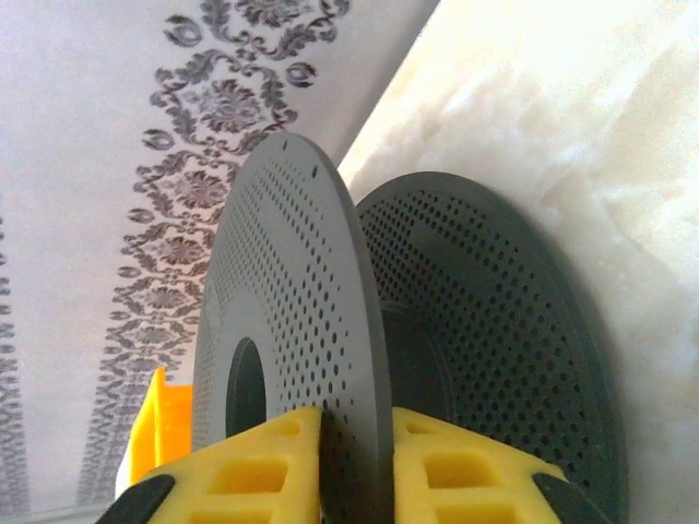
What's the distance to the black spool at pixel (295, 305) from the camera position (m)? 0.110 m
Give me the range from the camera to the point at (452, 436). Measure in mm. 75 mm
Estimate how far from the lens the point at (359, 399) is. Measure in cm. 7.9 cm
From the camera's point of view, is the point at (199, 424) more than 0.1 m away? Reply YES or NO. YES
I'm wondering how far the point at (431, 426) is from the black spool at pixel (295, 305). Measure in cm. 4.7 cm
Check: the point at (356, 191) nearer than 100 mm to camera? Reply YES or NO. NO
